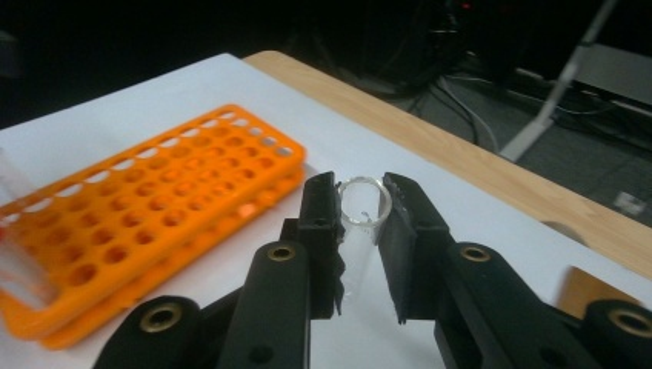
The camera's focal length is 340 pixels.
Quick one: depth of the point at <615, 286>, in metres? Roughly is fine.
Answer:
Approx. 0.28 m
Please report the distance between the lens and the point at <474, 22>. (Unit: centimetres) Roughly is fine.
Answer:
Approx. 178 cm
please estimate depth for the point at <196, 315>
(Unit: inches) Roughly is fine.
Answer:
Approx. 2 in
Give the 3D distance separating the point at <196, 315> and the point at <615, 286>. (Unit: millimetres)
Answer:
Approx. 353 mm
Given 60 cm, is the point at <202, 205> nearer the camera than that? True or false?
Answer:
True
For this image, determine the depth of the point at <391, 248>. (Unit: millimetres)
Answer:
Approx. 88 mm
